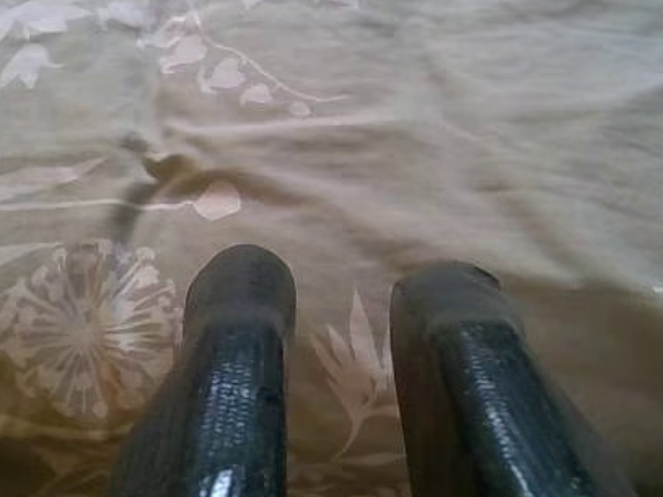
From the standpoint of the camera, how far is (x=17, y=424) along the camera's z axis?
0.934 ft

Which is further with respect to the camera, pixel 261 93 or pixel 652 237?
pixel 261 93

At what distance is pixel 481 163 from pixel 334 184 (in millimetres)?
67

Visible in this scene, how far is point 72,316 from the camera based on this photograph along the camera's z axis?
0.281 m

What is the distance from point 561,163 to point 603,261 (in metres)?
0.050

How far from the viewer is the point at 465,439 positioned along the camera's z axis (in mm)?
63

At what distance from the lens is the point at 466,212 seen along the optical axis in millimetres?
291

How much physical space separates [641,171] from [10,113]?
303 mm

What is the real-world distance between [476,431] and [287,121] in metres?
0.268

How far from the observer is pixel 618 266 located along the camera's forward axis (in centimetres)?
27.9

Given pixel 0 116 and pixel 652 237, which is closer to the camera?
pixel 652 237

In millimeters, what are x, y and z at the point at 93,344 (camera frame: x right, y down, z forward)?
(-105, 42, 280)

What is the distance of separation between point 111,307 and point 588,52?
26.0 cm

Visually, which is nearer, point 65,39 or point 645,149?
point 645,149

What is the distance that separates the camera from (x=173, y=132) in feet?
1.033

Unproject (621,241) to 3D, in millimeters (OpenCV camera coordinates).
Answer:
(122, -3, 283)

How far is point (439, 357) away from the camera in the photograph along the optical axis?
7.0 cm

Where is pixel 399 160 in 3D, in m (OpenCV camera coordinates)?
(0.031, -0.040, 0.304)

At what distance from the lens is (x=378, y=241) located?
0.286 metres

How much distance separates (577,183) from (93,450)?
0.250 metres

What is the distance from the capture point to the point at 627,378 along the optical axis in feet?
0.896
